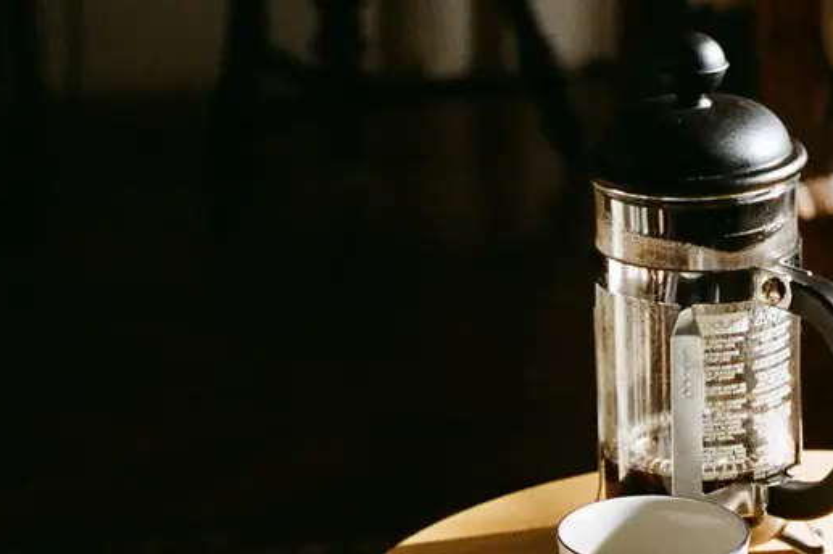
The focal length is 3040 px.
Need depth of the french press located at [719, 308] from the camera. [meters] Leave out the unit.
1.107
Looking at this photo, what's the depth of the black plastic lid located at [693, 131]? [meters] Leave out the unit.
1.074
Range to the spot at [640, 393]? [meters] Leave out the unit.
1.151
From this vantage point, how far off is the spot at [666, 429]? [meters] Leave out the unit.
1.153
Could you tell me how far apart the black plastic lid located at [693, 131] and the french press located at [719, 308] really are? [meters] Leave out the unit.
0.069
How far apart, point to point, are the spot at [640, 393] and the spot at [666, 429]? [meters] Leave out the unit.
0.017
Check: the spot at [762, 223] nearer than 0.7 meters to camera? (yes/no)
no
Estimate the distance that separates the spot at [762, 223] and the spot at [667, 197]. [meters] Leave out the unit.
0.039
